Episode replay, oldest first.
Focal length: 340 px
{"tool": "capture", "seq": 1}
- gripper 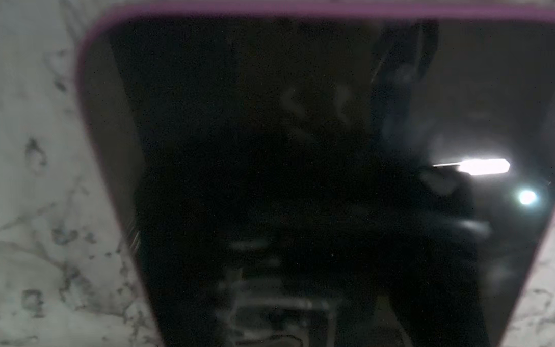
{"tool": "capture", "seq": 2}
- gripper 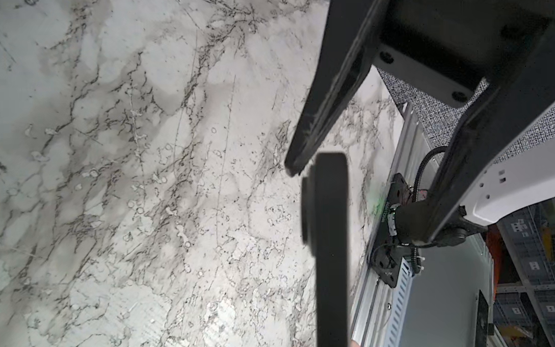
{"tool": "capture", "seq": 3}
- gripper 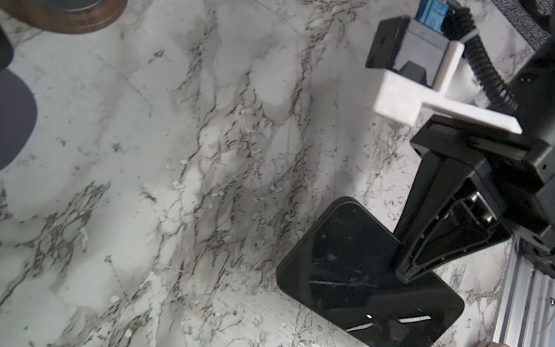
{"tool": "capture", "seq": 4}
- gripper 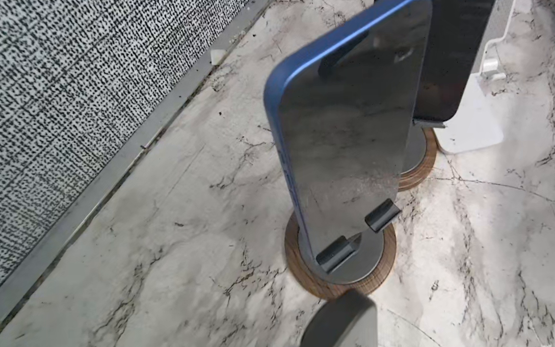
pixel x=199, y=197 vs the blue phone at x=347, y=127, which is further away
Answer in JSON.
{"answer": "pixel x=199, y=197"}
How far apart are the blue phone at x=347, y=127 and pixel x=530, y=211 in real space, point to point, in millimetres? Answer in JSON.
{"answer_mm": 248}
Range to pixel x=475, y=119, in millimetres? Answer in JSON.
{"answer_mm": 321}
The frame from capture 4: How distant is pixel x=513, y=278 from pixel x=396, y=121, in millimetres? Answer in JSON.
{"answer_mm": 198}
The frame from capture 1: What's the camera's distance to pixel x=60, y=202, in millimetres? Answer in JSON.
{"answer_mm": 81}
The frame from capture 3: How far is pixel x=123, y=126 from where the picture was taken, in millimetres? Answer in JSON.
{"answer_mm": 282}
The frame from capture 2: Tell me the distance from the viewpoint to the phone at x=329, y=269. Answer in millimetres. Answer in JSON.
{"answer_mm": 69}
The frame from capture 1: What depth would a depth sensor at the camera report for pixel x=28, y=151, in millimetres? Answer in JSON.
{"answer_mm": 77}
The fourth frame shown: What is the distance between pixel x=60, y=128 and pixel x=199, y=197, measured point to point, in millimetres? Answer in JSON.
{"answer_mm": 124}
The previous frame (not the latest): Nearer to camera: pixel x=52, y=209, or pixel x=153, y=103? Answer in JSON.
{"answer": "pixel x=52, y=209"}
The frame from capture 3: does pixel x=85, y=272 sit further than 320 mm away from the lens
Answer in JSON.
{"answer": false}
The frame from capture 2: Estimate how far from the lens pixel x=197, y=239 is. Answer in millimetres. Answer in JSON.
{"answer_mm": 318}
